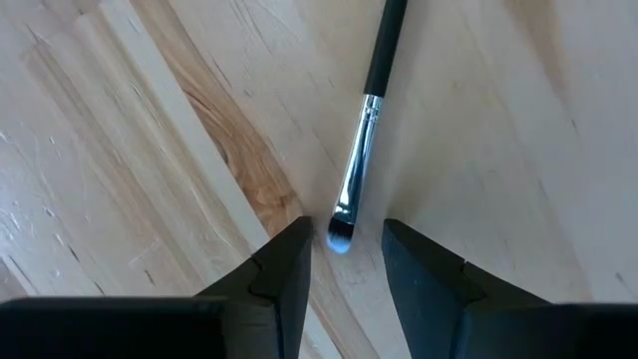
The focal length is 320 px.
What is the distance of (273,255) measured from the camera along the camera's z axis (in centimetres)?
7.6

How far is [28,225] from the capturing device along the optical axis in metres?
0.108

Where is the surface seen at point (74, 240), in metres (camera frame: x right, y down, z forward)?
(-0.084, 0.020, 0.108)

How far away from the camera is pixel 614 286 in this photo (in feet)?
0.347

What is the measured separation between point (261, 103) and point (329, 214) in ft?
0.134

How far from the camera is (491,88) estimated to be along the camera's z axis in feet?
0.316

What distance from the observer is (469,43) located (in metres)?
0.094

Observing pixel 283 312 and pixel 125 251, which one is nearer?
pixel 283 312

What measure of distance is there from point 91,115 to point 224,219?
0.053 m

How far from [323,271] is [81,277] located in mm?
84

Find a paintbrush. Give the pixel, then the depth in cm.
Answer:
(361, 150), 10.0 cm

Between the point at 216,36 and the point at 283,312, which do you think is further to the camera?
the point at 216,36

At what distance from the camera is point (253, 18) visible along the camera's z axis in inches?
3.74

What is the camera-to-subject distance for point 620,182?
10.0 centimetres

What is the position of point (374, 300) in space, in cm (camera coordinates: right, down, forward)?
(1.8, 4.0, 10.9)

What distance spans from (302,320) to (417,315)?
0.030m

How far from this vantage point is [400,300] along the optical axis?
91 millimetres
